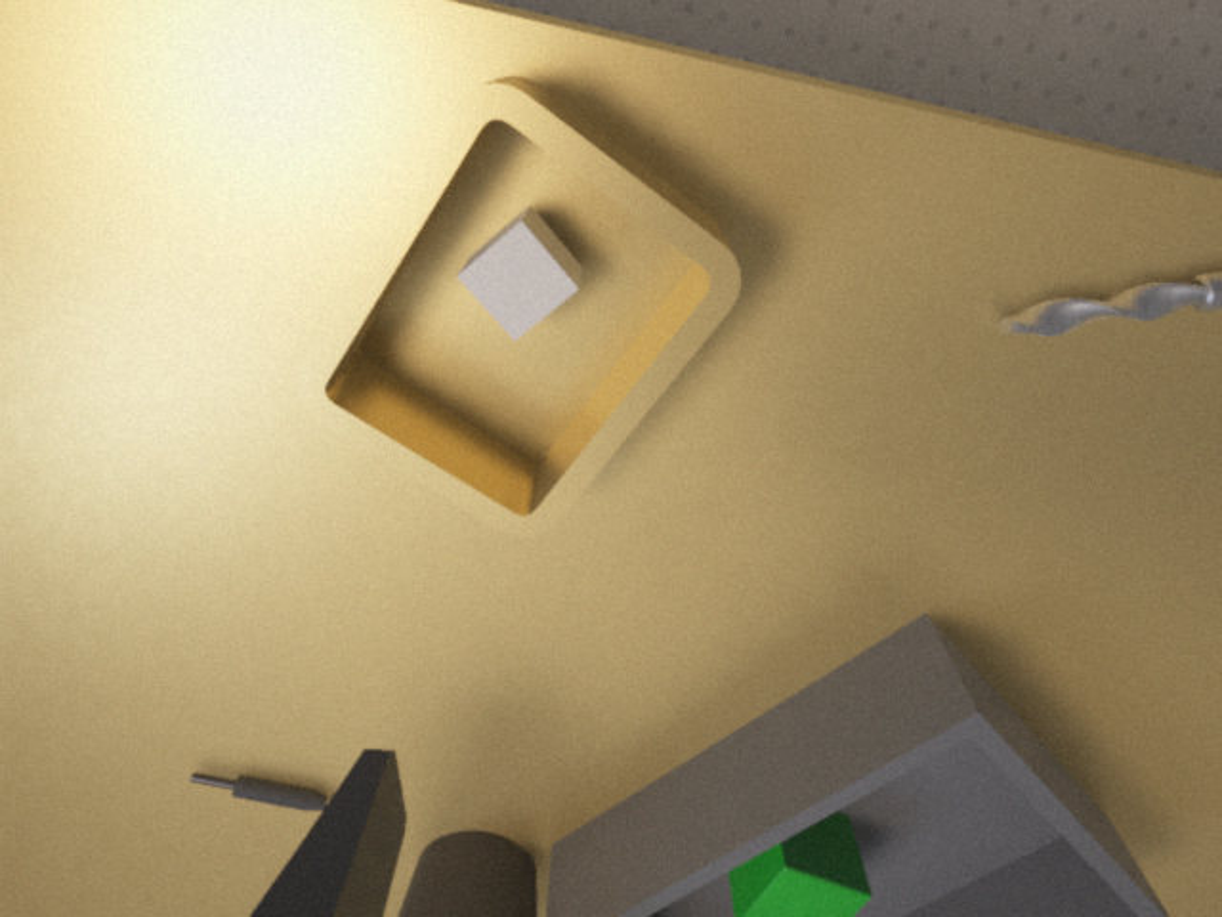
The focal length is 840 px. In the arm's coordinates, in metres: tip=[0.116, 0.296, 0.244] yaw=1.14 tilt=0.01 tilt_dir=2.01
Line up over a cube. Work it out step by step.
Cube: pixel (522, 274)
Going straight down, the gripper lands at: (704, 343)
Offset right in the image ≈ -0.053 m
Offset up in the image ≈ 0.029 m
Image right, in the arm's axes = (cos(yaw), sin(yaw)) = (cos(1.14), sin(1.14)) = (0.418, 0.909)
Image up, in the arm's axes = (-sin(yaw), cos(yaw)) = (-0.909, 0.418)
Move = offset right * image right + offset up * image up = -0.053 * (0.418, 0.909) + 0.029 * (-0.909, 0.418) = (-0.049, -0.036) m
Goal = tip + move = (0.116, 0.296) + (-0.049, -0.036) = (0.067, 0.260) m
Length of the move = sqrt((-0.049)^2 + (-0.036)^2) = 0.061 m
Lined up before the move (within 0.02 m)? 0.061 >= 0.02, so no
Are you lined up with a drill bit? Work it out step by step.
Drill bit: pixel (1119, 304)
Going straight down, the gripper lands at: (704, 343)
Offset right in the image ≈ 0.120 m
Offset up in the image ≈ 0.014 m
Image right, in the arm's axes = (cos(yaw), sin(yaw)) = (cos(1.14), sin(1.14)) = (0.418, 0.909)
Image up, in the arm's axes = (-sin(yaw), cos(yaw)) = (-0.909, 0.418)
Move = offset right * image right + offset up * image up = 0.120 * (0.418, 0.909) + 0.014 * (-0.909, 0.418) = (0.037, 0.115) m
Goal = tip + move = (0.116, 0.296) + (0.037, 0.115) = (0.153, 0.411) m
Length of the move = sqrt(0.037^2 + 0.115^2) = 0.121 m
Lined up (within 0.02 m)? 0.121 >= 0.02, so no
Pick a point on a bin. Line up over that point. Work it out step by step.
Bin: pixel (904, 828)
Going straight down, the gripper lands at: (704, 343)
Offset right in the image ≈ 0.093 m
Offset up in the image ≈ -0.214 m
Image right, in the arm's axes = (cos(yaw), sin(yaw)) = (cos(1.14), sin(1.14)) = (0.418, 0.909)
Image up, in the arm's axes = (-sin(yaw), cos(yaw)) = (-0.909, 0.418)
Move = offset right * image right + offset up * image up = 0.093 * (0.418, 0.909) + (-0.214) * (-0.909, 0.418) = (0.233, -0.005) m
Goal = tip + move = (0.116, 0.296) + (0.233, -0.005) = (0.349, 0.291) m
Length of the move = sqrt(0.233^2 + (-0.005)^2) = 0.233 m
Lined up before the move (within 0.02 m)? 0.233 >= 0.02, so no
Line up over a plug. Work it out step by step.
Plug: pixel (266, 791)
Going straight down, the gripper lands at: (704, 343)
Offset right in the image ≈ -0.171 m
Offset up in the image ≈ -0.189 m
Image right, in the arm's axes = (cos(yaw), sin(yaw)) = (cos(1.14), sin(1.14)) = (0.418, 0.909)
Image up, in the arm's axes = (-sin(yaw), cos(yaw)) = (-0.909, 0.418)
Move = offset right * image right + offset up * image up = -0.171 * (0.418, 0.909) + (-0.189) * (-0.909, 0.418) = (0.100, -0.234) m
Goal = tip + move = (0.116, 0.296) + (0.100, -0.234) = (0.216, 0.062) m
Length of the move = sqrt(0.100^2 + (-0.234)^2) = 0.254 m
Lined up before the move (within 0.02 m)? 0.254 >= 0.02, so no
